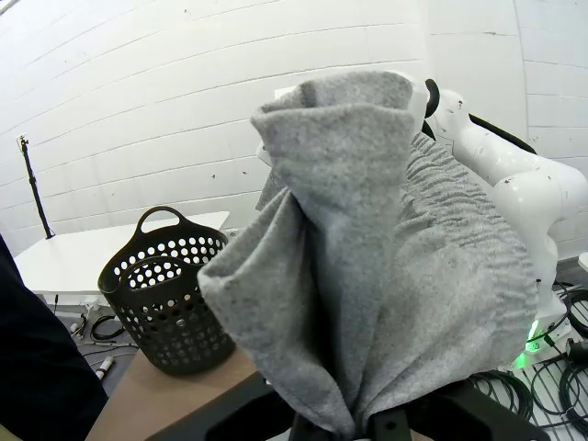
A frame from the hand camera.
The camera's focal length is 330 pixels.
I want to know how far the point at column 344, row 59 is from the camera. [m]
Depth: 1.42 m.
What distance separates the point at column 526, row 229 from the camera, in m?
The camera is 0.46 m from the point at column 526, row 229.
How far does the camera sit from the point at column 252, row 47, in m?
Its depth is about 1.41 m.
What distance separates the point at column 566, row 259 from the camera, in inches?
Estimated at 70 in.
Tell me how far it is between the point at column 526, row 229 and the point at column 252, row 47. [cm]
140 cm
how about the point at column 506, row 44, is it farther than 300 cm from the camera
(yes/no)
No
